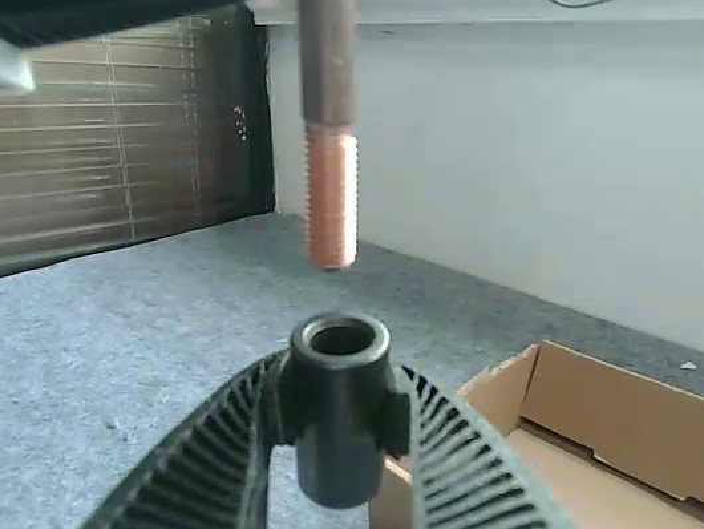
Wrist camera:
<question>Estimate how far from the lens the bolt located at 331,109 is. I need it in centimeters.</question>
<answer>approximately 11.0 cm</answer>
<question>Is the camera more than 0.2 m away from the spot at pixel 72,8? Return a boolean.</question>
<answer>false</answer>
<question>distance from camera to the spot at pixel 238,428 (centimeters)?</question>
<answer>approximately 10.1 cm</answer>
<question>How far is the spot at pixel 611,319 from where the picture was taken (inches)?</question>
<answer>approximately 19.8 in</answer>
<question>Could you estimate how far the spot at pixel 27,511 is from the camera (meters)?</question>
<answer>approximately 0.317 m</answer>
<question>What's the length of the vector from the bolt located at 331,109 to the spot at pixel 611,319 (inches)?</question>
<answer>approximately 18.0 in</answer>
